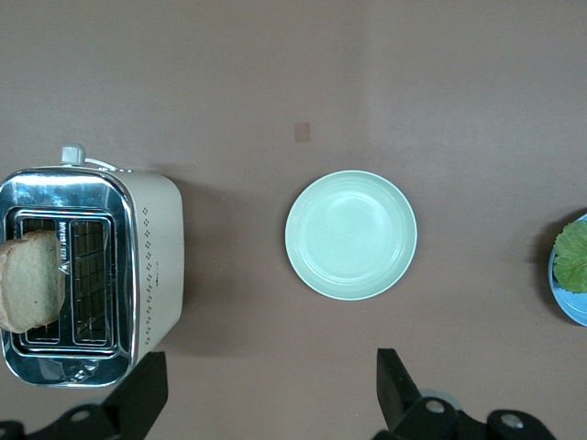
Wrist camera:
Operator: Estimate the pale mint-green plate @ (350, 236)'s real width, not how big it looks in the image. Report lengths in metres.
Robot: approx. 0.20m
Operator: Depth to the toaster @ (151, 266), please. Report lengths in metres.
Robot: approx. 0.42m
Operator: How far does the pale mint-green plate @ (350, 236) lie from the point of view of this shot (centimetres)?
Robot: approx. 55cm
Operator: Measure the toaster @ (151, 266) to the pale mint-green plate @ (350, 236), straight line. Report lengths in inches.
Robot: approx. 11in
